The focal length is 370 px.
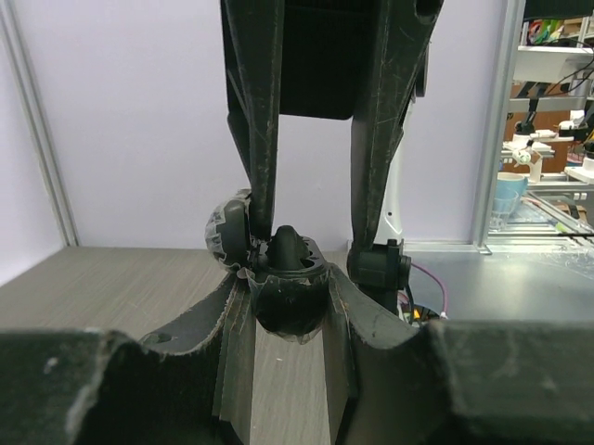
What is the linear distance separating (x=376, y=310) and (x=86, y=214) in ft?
3.277

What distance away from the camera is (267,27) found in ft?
0.368

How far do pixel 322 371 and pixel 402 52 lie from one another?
445 mm

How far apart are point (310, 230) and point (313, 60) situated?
0.717m

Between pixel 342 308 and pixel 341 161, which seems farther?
pixel 341 161

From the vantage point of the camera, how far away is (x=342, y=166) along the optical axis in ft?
2.638

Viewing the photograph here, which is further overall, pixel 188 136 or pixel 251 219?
pixel 188 136

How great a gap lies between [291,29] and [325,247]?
0.748 meters

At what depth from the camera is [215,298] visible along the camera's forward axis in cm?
10.1

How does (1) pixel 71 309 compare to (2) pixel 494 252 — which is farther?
(2) pixel 494 252

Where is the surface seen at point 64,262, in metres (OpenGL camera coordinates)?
(-0.544, -0.089, -0.841)

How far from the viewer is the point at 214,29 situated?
728 millimetres

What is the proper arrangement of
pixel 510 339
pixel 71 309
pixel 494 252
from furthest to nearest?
1. pixel 494 252
2. pixel 71 309
3. pixel 510 339

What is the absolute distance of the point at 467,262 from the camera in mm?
757

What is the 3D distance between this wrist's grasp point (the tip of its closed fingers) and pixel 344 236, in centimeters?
72.7

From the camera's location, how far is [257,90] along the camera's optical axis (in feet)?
0.378

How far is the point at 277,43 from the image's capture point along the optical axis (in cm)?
11.4

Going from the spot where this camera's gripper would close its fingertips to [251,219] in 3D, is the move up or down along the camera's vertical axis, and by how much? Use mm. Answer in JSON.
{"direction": "up", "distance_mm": 20}

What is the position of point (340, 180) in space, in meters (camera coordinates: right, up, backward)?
(0.095, 0.099, -0.816)

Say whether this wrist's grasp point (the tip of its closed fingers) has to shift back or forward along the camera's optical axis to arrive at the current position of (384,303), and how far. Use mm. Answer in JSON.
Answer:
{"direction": "forward", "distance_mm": 378}

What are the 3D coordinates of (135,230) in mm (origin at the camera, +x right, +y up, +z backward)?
(-409, -15, -916)

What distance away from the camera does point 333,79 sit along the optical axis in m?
0.159

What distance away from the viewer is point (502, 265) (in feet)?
2.426

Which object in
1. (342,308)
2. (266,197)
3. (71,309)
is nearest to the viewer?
(342,308)

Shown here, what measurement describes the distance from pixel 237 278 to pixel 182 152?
0.772 meters

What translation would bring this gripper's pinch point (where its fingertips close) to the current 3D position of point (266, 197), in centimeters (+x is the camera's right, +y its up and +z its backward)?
(-0.7, 2.7, 2.9)

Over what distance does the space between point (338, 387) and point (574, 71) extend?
3.372 feet
